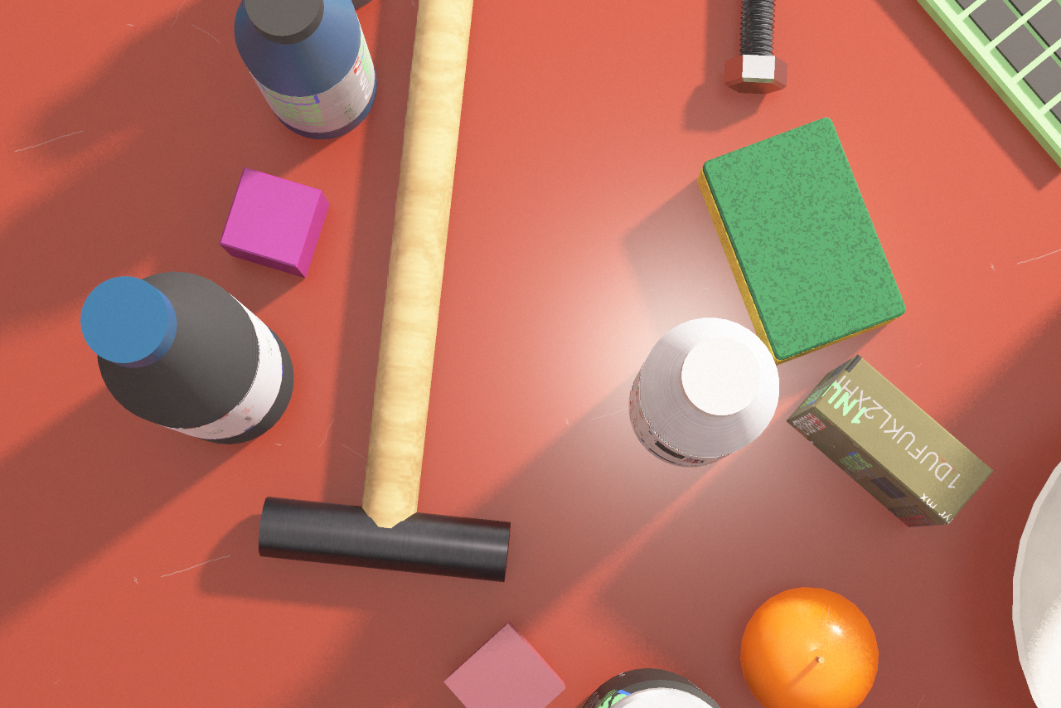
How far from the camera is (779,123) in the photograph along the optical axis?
0.916 meters

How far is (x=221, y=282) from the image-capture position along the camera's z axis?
2.983 ft

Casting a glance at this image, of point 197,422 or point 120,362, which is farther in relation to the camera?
point 197,422

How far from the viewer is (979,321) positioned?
0.907m

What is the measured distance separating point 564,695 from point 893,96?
31.5 cm

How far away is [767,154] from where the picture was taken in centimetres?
87.9

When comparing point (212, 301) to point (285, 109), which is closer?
point (212, 301)

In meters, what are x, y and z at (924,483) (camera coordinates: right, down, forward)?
(0.162, 0.053, 0.811)

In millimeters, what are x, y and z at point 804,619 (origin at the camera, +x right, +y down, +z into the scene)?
(117, 114, 842)

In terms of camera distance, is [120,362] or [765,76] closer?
[120,362]

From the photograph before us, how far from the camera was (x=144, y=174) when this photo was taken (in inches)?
36.00

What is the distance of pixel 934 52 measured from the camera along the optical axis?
36.20 inches

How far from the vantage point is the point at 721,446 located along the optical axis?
30.97 inches

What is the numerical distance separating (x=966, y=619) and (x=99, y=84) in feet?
1.537

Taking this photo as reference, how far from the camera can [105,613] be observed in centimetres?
89.4

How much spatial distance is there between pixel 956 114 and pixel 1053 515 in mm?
192

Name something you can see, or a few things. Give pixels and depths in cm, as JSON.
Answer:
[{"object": "bottle", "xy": [188, 356], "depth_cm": 72.2}, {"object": "cube", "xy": [505, 675], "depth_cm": 85.4}]

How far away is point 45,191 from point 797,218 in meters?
0.346
